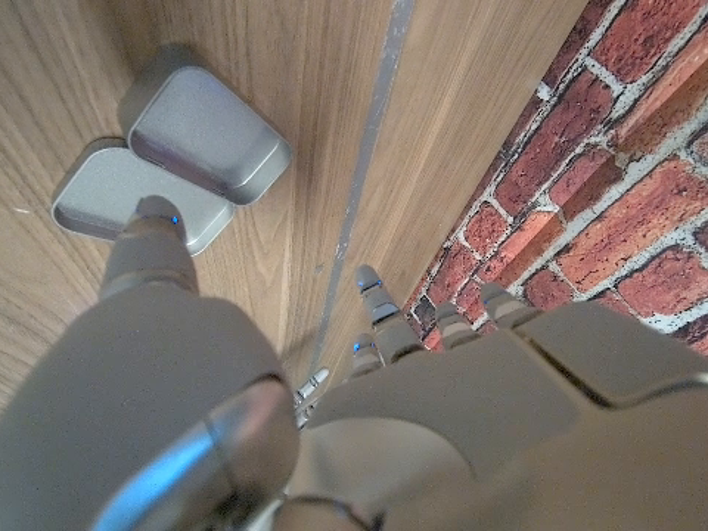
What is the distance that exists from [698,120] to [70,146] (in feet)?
1.615

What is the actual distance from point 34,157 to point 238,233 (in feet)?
0.448

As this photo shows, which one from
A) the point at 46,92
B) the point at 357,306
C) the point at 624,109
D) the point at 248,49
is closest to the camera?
the point at 46,92

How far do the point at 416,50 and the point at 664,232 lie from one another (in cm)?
32.4

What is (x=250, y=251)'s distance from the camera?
321mm

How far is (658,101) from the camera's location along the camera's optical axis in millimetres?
323

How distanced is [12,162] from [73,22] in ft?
0.236

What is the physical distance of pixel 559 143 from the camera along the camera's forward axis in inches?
16.15

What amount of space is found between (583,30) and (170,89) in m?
0.422

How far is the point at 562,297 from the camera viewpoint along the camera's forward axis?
463 mm

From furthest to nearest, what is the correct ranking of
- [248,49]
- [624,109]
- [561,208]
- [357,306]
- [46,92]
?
[357,306], [561,208], [624,109], [248,49], [46,92]

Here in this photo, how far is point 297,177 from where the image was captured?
0.939 ft

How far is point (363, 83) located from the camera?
0.841 ft

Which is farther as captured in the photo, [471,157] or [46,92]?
[471,157]

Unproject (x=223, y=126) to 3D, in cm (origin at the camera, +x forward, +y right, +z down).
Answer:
(21.8, -8.4, -8.2)

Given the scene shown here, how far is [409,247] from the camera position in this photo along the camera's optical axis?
54.9 cm

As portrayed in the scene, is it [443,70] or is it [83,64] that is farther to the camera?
[443,70]

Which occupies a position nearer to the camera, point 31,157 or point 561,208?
point 31,157

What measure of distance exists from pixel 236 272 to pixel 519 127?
15.95 inches

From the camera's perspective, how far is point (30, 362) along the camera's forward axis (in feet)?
0.858

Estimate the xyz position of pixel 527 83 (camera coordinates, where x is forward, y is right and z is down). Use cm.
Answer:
(39.3, 21.0, -20.2)

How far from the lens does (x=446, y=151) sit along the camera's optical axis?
398mm

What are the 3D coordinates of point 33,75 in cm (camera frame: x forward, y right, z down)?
(15.3, -14.1, -7.6)
